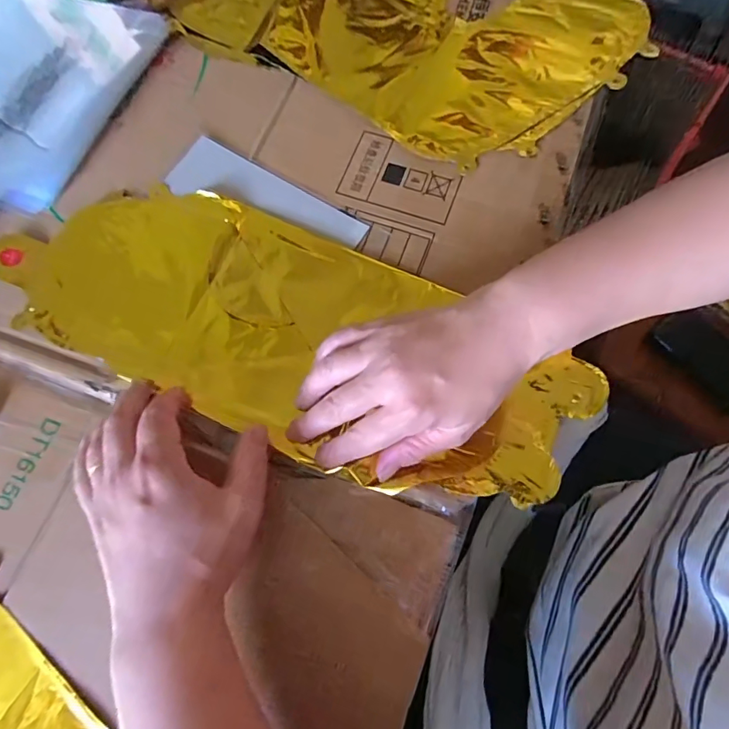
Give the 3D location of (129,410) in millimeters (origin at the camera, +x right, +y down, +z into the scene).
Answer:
(-140, 28, 274)

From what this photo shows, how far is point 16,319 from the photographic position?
34.5 cm

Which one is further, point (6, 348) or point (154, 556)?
point (6, 348)

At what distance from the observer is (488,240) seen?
356 millimetres

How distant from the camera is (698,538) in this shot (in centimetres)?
24.1

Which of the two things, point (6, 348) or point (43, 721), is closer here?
point (43, 721)

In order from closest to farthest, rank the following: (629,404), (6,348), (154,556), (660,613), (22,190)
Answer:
(154,556)
(660,613)
(6,348)
(22,190)
(629,404)

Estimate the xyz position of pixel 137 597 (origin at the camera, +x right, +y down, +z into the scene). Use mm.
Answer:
(-108, 111, 213)

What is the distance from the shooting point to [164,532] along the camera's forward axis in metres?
0.226

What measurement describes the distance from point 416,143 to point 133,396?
0.288 metres

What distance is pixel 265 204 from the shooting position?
0.362 m

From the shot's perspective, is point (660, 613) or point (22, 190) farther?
point (22, 190)

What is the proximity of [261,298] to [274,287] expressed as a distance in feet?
0.040

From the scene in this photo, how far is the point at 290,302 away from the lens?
33.0 centimetres

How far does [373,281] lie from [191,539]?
20.4cm

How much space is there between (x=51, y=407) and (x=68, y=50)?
0.326 m

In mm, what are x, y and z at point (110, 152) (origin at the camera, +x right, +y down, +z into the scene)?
(-214, -176, 397)

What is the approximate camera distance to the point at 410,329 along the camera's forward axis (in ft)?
0.868

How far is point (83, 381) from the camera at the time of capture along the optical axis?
12.77 inches

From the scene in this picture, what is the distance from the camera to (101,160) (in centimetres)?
39.5

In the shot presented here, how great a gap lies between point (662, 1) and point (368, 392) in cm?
197.9

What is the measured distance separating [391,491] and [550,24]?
428mm

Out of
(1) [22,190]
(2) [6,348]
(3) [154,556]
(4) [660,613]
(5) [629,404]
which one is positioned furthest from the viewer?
(5) [629,404]
